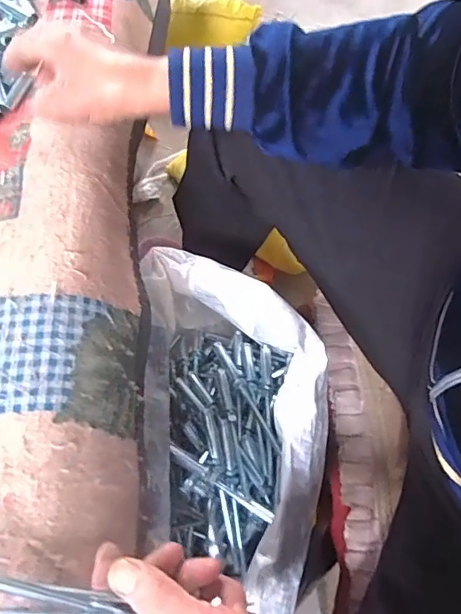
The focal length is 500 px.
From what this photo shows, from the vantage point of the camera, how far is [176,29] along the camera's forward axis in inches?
43.42

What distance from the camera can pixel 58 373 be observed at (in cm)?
34.3

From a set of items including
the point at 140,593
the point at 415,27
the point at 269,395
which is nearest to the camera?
the point at 140,593

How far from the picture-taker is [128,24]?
20.87 inches

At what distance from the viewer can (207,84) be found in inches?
14.48

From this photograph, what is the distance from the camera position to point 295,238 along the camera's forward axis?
0.504 m

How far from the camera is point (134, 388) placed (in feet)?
1.309

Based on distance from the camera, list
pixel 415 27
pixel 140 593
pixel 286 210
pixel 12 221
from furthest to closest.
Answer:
pixel 286 210 > pixel 12 221 > pixel 415 27 > pixel 140 593

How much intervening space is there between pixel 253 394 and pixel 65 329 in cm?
24.9

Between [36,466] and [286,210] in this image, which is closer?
[36,466]

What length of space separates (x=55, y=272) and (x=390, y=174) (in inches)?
11.12

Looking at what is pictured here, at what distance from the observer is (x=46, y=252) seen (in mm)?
381

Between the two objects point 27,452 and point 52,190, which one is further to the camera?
point 52,190

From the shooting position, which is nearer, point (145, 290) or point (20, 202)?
point (20, 202)

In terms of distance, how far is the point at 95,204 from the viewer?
1.346ft

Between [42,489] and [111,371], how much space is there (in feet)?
0.288

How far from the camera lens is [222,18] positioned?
43.93 inches

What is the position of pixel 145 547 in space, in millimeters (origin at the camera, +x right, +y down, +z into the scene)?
(-65, 182, 402)

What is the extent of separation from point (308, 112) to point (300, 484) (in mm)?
283

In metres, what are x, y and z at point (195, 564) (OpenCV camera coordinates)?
(-0.020, 0.147, 0.306)

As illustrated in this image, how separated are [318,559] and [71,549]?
0.277 meters

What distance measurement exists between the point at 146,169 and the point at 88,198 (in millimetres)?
688

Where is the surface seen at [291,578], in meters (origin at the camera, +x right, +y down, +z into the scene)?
(0.043, 0.193, 0.381)
